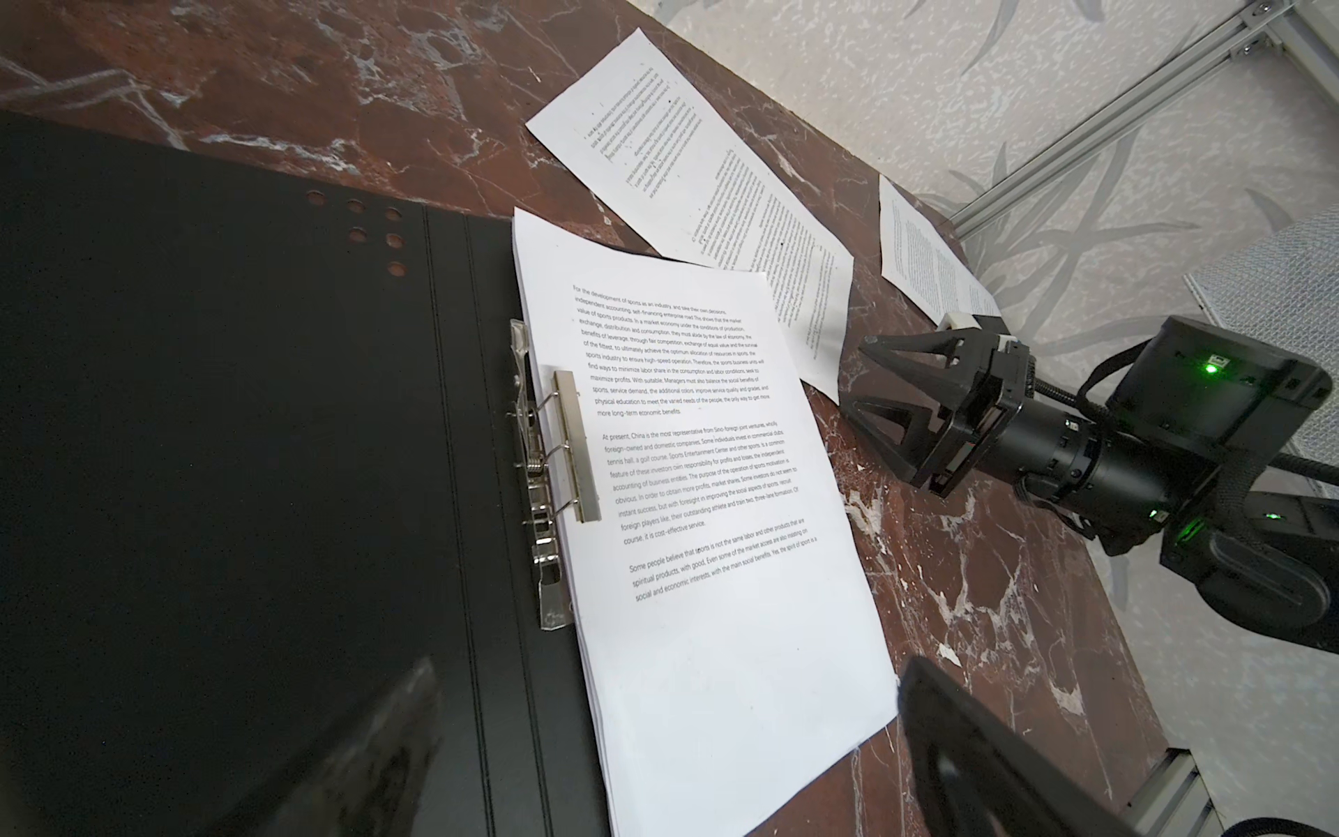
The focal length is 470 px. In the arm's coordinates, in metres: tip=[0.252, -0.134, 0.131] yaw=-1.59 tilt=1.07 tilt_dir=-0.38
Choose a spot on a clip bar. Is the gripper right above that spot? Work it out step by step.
Clip bar: at (577, 444)
Spot straight below the gripper: (491, 688)
Error right in the image ≈ 0.016 m
Error up in the image ≈ 0.092 m
Image right, in the arm's axes = (cos(yaw), sin(yaw)) = (cos(-1.59), sin(-1.59)) = (-0.019, -1.000)
Image up, in the arm's axes = (-sin(yaw), cos(yaw)) = (1.000, -0.019)
Move = error right · image right + error up · image up = 0.016 · (-0.019, -1.000) + 0.092 · (1.000, -0.019) = (0.092, -0.018) m
Target = tip + move = (0.252, -0.134) + (0.092, -0.018) = (0.344, -0.152) m
Distance to move = √(0.092² + (-0.018)²) = 0.094 m
Lined up (within 0.02 m)? 0.094 ≥ 0.02, so no
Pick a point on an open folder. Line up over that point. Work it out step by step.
Open folder: at (217, 434)
Spot straight below the gripper: (491, 688)
Error right in the image ≈ -0.107 m
Error up in the image ≈ 0.074 m
Image right, in the arm's axes = (cos(yaw), sin(yaw)) = (cos(-1.59), sin(-1.59)) = (-0.019, -1.000)
Image up, in the arm's axes = (-sin(yaw), cos(yaw)) = (1.000, -0.019)
Move = error right · image right + error up · image up = -0.107 · (-0.019, -1.000) + 0.074 · (1.000, -0.019) = (0.076, 0.106) m
Target = tip + move = (0.252, -0.134) + (0.076, 0.106) = (0.328, -0.028) m
Distance to move = √(0.076² + 0.106²) = 0.130 m
Lined up to begin with (within 0.02 m)? 0.130 ≥ 0.02, so no
